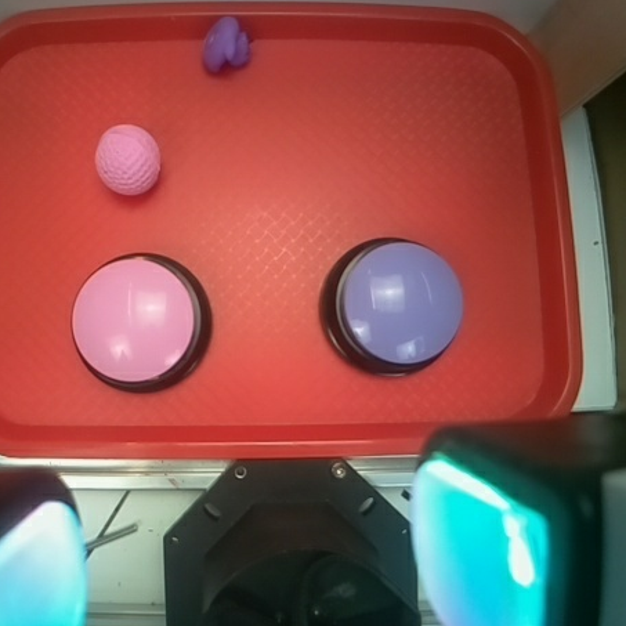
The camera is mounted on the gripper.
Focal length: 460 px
Q1. closer one? the red tray / the pink-domed button near [138, 321]
A1. pink-domed button

Q2. I'd like to know the width of the purple button near [398, 301]. Use centimetres. Digits only.
A2. 7.7

Q3. Tell me the width of the textured pink ball in the real world. Use centimetres. Digits only.
A3. 4.2

Q4. Checking: how far is the red tray near [524, 203] from the pink-domed button near [138, 321]? Use centimetres. Digits only.
A4. 27.1

